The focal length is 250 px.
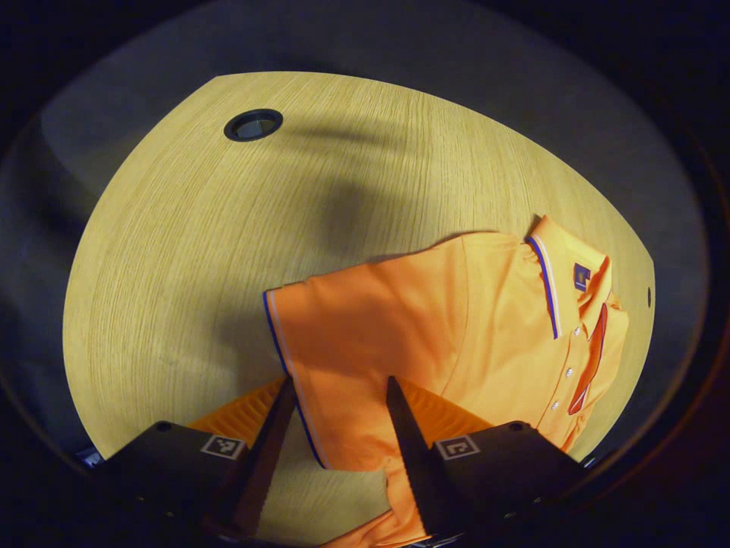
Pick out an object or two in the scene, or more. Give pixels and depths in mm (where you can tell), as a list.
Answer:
- shirt (462, 334): 159 mm
- collar (564, 266)
- bench (195, 227): 146 mm

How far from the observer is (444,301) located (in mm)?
162

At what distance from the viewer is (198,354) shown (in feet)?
0.421

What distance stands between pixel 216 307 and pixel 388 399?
0.132 meters

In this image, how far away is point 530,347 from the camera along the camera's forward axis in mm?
164

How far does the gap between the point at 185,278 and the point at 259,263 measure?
2.33 inches

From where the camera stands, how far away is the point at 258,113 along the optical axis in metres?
0.174

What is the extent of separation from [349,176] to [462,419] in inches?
7.56

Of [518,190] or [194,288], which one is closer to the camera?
[194,288]

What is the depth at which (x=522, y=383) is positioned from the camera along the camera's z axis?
0.157 metres

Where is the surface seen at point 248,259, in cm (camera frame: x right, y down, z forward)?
(-7.8, -1.1, 14.9)

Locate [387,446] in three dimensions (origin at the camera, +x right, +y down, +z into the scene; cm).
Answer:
(2.0, 13.7, 13.0)

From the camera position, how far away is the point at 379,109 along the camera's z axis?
0.199 meters

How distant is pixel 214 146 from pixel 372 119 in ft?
0.504

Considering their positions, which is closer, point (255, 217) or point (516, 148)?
point (255, 217)

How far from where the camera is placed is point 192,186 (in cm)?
15.2

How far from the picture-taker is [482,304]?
166 mm
